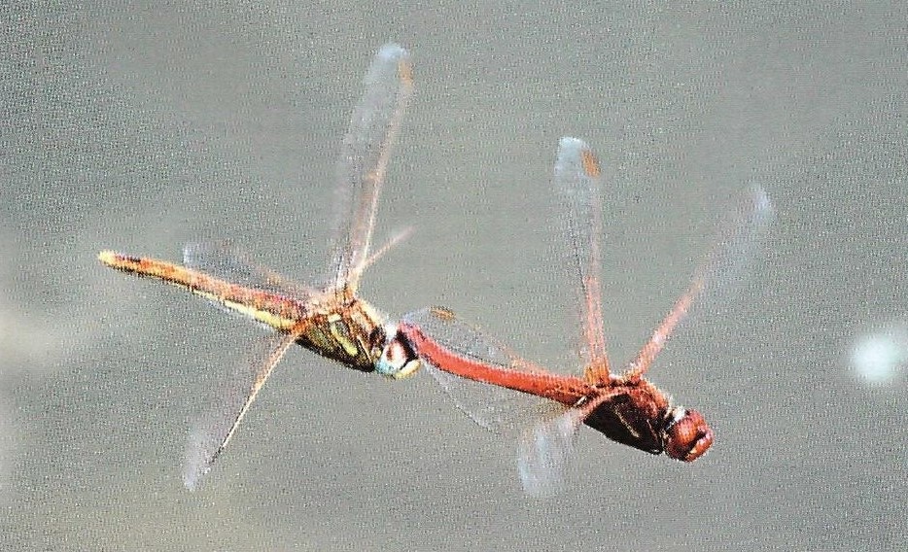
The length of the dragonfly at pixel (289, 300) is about 0.056 metres.
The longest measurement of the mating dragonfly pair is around 0.071 metres.
